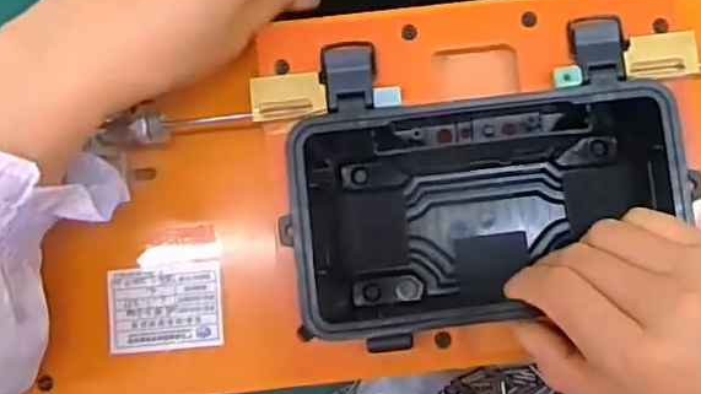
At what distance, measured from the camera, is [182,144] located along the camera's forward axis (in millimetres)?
361

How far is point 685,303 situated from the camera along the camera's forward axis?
0.236 metres

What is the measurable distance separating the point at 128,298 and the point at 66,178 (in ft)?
0.218

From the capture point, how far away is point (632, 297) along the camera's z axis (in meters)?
0.244

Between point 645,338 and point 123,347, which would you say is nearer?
point 645,338

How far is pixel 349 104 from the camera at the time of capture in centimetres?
31.3

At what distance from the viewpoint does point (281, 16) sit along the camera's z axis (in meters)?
0.362

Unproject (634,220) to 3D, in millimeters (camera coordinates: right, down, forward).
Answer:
(122, 10, 280)

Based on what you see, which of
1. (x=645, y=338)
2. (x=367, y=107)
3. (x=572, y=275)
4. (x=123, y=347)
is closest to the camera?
(x=645, y=338)

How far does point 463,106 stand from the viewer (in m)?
0.312

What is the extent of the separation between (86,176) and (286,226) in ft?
0.300

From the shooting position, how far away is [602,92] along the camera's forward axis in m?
0.295

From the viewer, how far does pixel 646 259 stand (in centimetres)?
25.4

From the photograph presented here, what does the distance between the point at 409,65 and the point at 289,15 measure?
81 mm

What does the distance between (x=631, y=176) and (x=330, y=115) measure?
0.166m

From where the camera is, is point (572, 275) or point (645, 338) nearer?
point (645, 338)

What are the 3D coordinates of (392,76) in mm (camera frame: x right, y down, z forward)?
(21, -55, 317)

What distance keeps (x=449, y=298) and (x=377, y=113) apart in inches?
4.33

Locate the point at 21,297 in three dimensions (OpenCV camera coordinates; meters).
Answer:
(-0.134, 0.042, 0.315)

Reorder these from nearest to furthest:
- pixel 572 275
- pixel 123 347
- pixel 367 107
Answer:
pixel 572 275 < pixel 367 107 < pixel 123 347

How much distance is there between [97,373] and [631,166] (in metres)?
0.296

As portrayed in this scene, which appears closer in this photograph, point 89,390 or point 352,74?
point 352,74

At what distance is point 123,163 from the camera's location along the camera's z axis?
35.2cm
